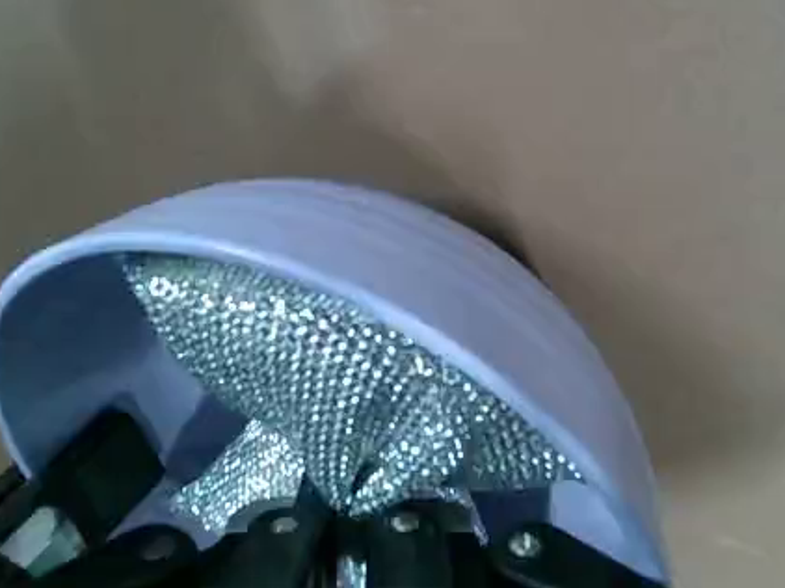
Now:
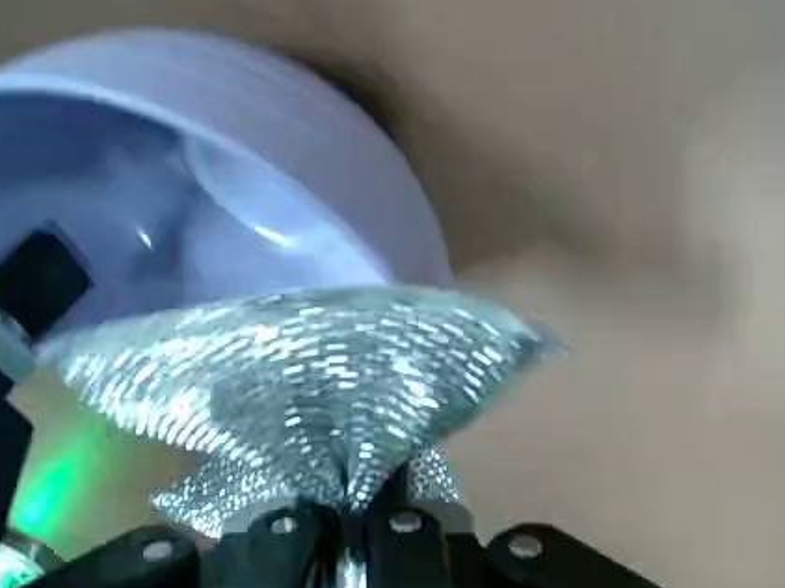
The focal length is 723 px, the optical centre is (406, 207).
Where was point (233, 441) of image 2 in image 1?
moved
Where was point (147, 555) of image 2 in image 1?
on the gripper
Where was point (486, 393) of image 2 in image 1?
moved
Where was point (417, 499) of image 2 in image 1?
on the gripper
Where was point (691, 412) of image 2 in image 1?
out of view
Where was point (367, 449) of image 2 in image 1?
moved
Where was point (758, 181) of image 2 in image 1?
out of view
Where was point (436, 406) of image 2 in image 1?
moved
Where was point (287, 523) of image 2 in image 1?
on the gripper
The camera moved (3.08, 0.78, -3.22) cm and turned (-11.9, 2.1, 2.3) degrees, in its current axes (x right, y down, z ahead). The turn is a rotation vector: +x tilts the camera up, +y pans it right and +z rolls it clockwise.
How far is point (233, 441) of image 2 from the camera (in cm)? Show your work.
Match in image 1: it moved, so can't triangulate
Depth ≈ 12.6 cm
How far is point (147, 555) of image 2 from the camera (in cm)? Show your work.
Match in image 1: it moves with the camera, so can't triangulate
Depth ≈ 9.9 cm
